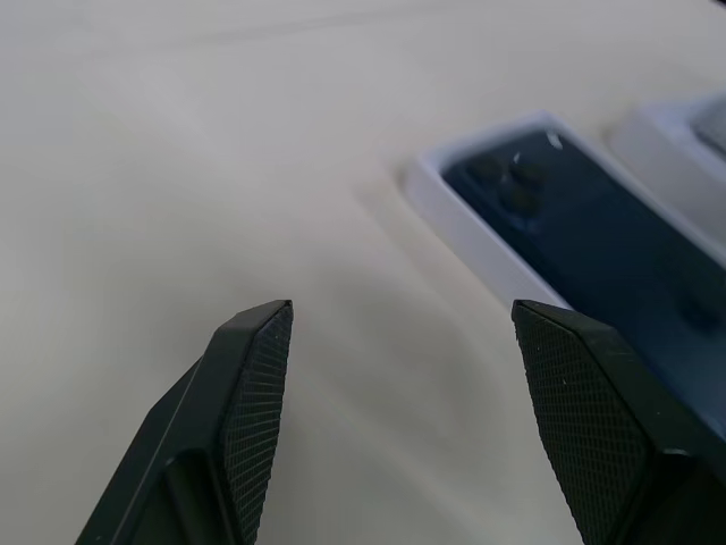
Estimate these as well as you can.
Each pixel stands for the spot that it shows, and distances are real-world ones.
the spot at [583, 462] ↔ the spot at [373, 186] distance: 12.9 cm
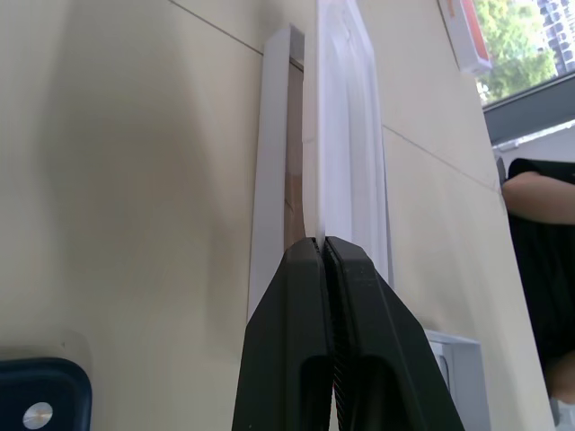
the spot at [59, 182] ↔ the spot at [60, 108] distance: 2.4 cm
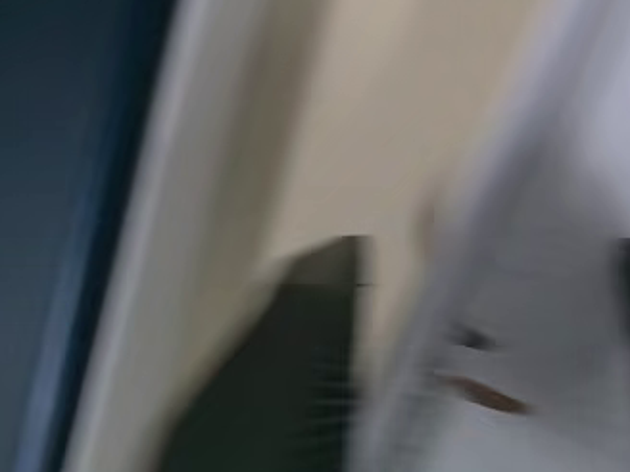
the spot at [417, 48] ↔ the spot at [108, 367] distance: 6.2 cm
